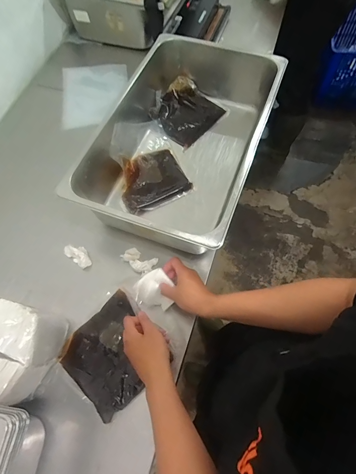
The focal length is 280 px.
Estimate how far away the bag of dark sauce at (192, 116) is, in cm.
77.6
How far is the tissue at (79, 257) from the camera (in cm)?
62.3
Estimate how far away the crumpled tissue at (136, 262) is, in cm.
61.5
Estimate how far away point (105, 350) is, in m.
0.515
